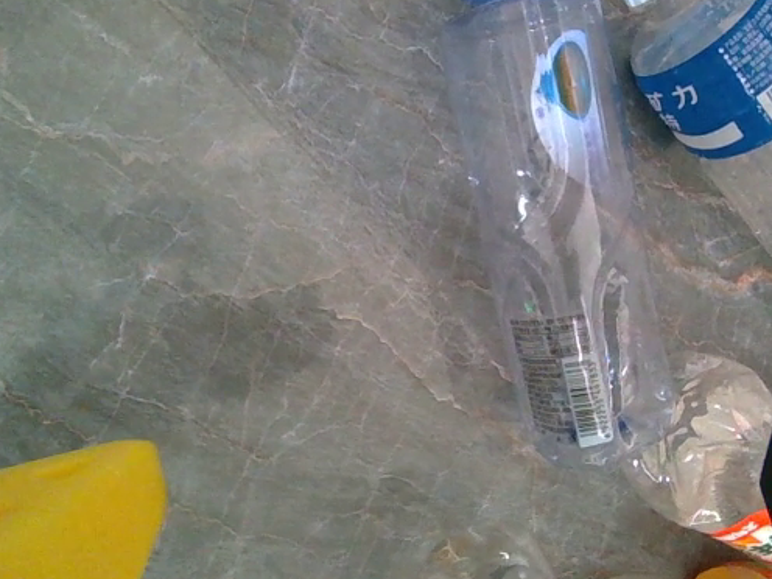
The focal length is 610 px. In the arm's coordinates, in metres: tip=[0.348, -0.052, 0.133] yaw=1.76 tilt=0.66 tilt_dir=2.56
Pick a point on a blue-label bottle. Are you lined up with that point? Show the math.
Blue-label bottle: at (749, 81)
Spot straight below the gripper: (287, 340)
Gap right in the image ≈ 0.151 m
Gap up in the image ≈ 0.087 m
Image right, in the arm's axes = (cos(yaw), sin(yaw)) = (cos(1.76), sin(1.76)) = (-0.188, 0.982)
Image up, in the arm's axes = (-sin(yaw), cos(yaw)) = (-0.982, -0.188)
Move = gap right × image right + gap up × image up = 0.151 × (-0.188, 0.982) + 0.087 × (-0.982, -0.188) = (-0.114, 0.132) m
Target = tip + move = (0.348, -0.052) + (-0.114, 0.132) = (0.234, 0.080) m
Length of the move = √((-0.114)² + 0.132²) = 0.174 m
Lined up (within 0.02 m)? 0.174 ≥ 0.02, so no
